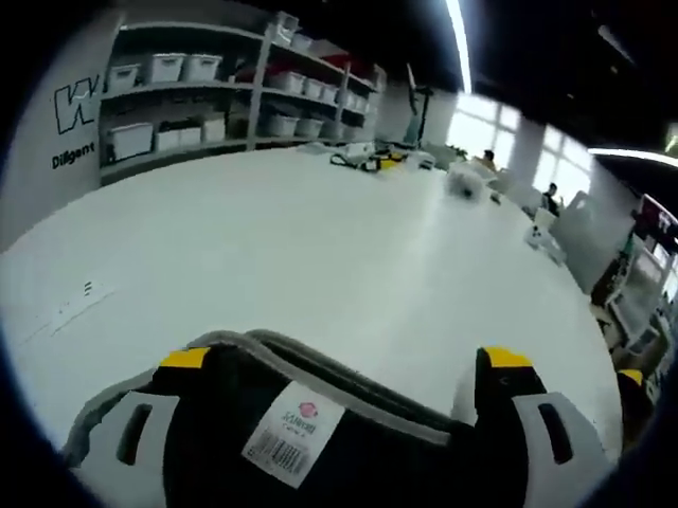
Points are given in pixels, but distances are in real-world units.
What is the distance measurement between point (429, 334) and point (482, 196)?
91.4 cm

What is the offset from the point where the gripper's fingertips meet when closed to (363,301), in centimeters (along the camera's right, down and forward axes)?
(2.0, -1.0, 6.2)

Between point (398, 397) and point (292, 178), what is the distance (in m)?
0.495

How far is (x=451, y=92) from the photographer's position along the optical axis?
12.570ft

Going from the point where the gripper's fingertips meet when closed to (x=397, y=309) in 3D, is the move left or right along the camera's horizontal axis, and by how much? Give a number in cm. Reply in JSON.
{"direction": "right", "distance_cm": 4.9}

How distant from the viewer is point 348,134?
411.6cm

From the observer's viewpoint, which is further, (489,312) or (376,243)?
(376,243)

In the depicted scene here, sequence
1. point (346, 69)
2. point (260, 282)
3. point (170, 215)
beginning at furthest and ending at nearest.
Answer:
1. point (346, 69)
2. point (170, 215)
3. point (260, 282)

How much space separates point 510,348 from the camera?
0.486ft

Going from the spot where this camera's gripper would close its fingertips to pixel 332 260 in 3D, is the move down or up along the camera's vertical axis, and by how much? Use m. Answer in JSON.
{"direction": "up", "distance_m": 0.042}

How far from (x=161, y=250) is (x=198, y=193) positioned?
0.211 metres

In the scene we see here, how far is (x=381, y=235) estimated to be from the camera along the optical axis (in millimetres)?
302

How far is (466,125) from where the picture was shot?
4015 mm

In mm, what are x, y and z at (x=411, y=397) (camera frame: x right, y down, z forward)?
(42, 90, 113)

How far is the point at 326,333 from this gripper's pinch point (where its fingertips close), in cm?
3.0

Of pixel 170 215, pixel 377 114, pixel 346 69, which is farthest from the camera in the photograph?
pixel 377 114

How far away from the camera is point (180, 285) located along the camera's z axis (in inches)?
6.31

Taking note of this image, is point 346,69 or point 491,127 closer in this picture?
point 346,69

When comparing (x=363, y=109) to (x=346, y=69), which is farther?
(x=363, y=109)

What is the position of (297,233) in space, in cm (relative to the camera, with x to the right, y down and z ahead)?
(-5.6, -2.4, 27.1)

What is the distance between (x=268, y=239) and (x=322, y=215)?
4.20 inches

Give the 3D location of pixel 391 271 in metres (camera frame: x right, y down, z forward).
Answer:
(0.051, 0.019, 0.231)

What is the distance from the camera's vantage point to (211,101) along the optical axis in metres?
1.759

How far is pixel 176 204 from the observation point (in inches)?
11.81

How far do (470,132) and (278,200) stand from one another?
5492 millimetres

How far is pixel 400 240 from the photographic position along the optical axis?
29.8 centimetres

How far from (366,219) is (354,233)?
59mm
